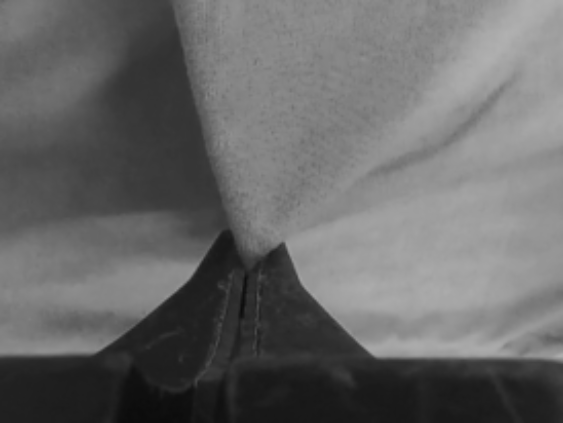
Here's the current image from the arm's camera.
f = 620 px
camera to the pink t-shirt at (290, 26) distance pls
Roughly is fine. Around 13 centimetres.
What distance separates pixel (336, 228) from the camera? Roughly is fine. Around 18 centimetres.
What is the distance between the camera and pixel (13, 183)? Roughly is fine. Around 13 centimetres.
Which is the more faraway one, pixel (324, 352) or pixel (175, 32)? Pixel (175, 32).
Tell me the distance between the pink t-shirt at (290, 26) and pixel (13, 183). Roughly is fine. Around 7 centimetres.
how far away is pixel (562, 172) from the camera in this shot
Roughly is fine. Around 20 centimetres.
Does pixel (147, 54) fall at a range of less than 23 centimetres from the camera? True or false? True.
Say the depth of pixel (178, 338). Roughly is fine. Around 8 centimetres.
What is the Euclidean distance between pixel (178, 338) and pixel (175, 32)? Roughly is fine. Around 7 centimetres.
